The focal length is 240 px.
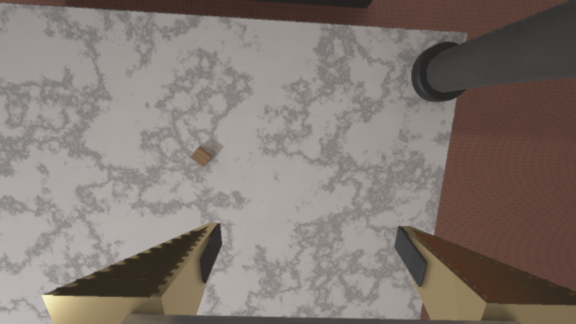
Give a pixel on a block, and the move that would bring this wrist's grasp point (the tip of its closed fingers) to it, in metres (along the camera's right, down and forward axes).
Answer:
(201, 156), offset (-0.155, -0.049, 0.275)

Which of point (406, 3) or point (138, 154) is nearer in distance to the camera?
point (138, 154)

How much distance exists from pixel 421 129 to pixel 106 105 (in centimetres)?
52.5

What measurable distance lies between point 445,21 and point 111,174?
3.958 ft

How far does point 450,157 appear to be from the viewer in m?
1.047

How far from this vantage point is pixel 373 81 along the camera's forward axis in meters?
0.400

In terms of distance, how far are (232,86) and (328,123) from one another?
16.8 cm

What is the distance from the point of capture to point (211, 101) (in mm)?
401

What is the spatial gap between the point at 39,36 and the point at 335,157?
19.96 inches

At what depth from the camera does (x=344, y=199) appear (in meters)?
0.433

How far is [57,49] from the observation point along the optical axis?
0.384 metres

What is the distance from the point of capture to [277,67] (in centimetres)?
39.4

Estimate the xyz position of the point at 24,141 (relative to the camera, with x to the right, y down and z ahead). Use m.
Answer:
(-0.440, -0.034, 0.408)

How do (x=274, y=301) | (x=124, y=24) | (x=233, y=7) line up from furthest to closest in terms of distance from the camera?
(x=233, y=7), (x=274, y=301), (x=124, y=24)

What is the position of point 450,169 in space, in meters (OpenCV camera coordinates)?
(0.702, 0.033, 1.056)

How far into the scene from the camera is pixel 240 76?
395 mm

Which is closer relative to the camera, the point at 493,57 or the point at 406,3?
the point at 493,57

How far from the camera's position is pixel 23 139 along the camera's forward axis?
407mm
